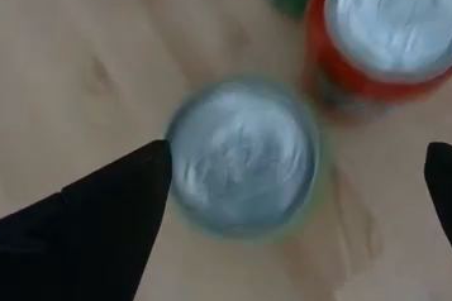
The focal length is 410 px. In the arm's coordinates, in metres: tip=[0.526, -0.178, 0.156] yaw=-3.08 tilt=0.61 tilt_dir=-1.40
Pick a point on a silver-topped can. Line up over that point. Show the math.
Silver-topped can: at (242, 157)
Where the gripper would land: (303, 169)
Offset right in the image ≈ -0.020 m
Offset up in the image ≈ 0.003 m
Image right, in the arm's axes = (cos(yaw), sin(yaw)) = (cos(-3.08), sin(-3.08)) = (-0.998, -0.062)
Image up, in the arm's axes = (-sin(yaw), cos(yaw)) = (0.062, -0.998)
Move = offset right × image right + offset up × image up = -0.020 × (-0.998, -0.062) + 0.003 × (0.062, -0.998) = (0.020, -0.002) m
Goal = tip + move = (0.526, -0.178) + (0.020, -0.002) = (0.546, -0.180) m
Distance to move = √(0.020² + (-0.002)²) = 0.02010 m
Lined up before moving (within 0.02 m)? 0.02010 ≥ 0.02, so no
